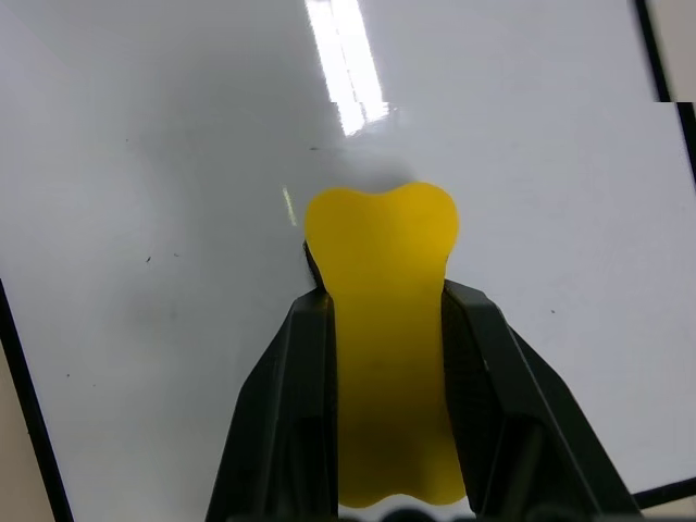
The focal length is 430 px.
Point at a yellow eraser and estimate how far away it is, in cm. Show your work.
Location: (383, 327)
Endpoints: (380, 193), (388, 497)
Apparent size = sqrt((388 - 380)^2 + (497 - 193)^2) = 304 px
Physical size: about 6.1 cm
Depth = focal length * physical size / apparent size = 430 * 6.1 / 304 = 8.6 cm
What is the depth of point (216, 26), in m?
0.110
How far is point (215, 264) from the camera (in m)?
0.113
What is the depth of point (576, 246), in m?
0.115
